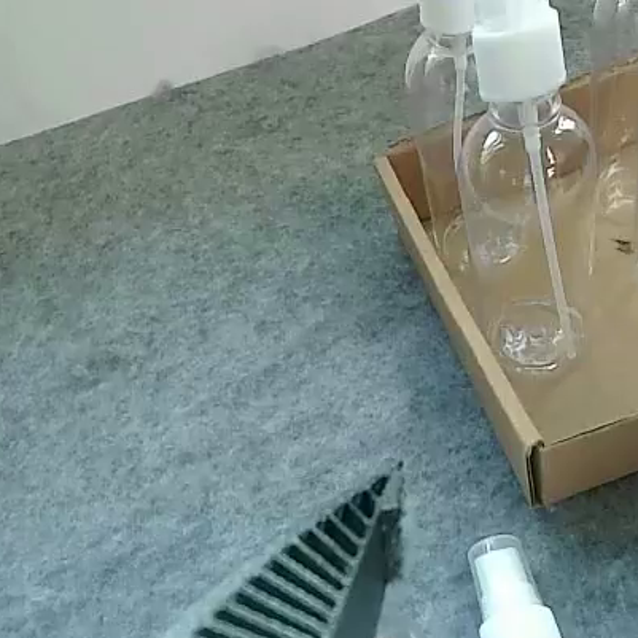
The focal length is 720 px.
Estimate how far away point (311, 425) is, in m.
0.265
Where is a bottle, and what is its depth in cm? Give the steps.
Pixel: (527, 171)
Opposite edges: (462, 186), (595, 186)
Apparent size = 595 - 462 = 133 px
Physical size ~ 4.0 cm
Distance = focal length * physical size / apparent size = 720 * 4.0 / 133 = 21.7 cm
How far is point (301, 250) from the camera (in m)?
0.319
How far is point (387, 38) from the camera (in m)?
0.405
